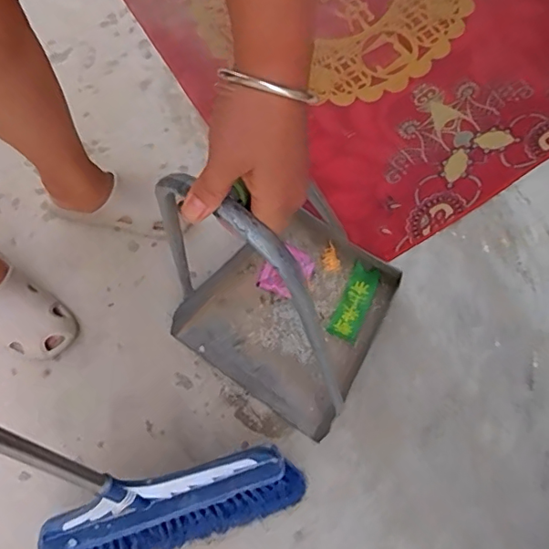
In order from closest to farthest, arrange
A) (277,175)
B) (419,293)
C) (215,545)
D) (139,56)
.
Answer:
1. (277,175)
2. (215,545)
3. (419,293)
4. (139,56)

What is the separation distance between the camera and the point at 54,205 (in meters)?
0.99

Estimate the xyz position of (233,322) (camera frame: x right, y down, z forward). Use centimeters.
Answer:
(-7.0, 8.3, 91.3)

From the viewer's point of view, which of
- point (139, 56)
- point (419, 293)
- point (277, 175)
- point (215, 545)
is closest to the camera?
point (277, 175)

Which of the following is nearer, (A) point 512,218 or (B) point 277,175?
(B) point 277,175

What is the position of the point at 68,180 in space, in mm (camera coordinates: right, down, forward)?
(-328, -150, 838)

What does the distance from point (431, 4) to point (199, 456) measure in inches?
39.26

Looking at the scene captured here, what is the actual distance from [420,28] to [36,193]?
842 mm

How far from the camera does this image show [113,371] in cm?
90.2

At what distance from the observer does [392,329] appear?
3.029 feet

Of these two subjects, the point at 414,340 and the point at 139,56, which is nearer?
the point at 414,340

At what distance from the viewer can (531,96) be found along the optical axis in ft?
3.43

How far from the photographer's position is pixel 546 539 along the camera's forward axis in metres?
0.83

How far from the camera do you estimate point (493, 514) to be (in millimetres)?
835

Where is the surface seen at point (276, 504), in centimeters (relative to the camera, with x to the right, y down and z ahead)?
(0.3, 31.2, 71.2)

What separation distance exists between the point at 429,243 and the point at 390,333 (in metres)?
0.20

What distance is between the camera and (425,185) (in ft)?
3.36

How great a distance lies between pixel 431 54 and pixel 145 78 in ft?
1.94

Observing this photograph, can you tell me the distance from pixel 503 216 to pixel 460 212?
0.08m

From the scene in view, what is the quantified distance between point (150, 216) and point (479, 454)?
69.9cm

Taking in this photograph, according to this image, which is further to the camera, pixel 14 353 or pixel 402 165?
pixel 402 165

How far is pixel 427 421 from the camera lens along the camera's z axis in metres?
0.88

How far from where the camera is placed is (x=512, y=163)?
102.3 cm
